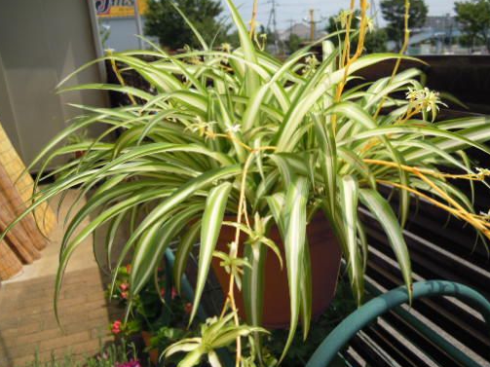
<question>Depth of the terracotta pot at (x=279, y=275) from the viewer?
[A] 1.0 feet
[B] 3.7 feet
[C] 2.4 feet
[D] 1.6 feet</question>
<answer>B</answer>
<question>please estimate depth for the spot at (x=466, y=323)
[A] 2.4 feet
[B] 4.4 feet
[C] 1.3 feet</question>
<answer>B</answer>
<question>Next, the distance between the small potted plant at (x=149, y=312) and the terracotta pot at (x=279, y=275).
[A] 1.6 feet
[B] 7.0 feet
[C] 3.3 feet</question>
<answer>C</answer>
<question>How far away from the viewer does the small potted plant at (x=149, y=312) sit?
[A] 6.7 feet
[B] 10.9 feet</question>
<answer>A</answer>
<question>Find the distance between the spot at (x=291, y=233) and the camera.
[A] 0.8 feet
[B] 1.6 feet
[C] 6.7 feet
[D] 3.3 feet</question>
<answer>D</answer>
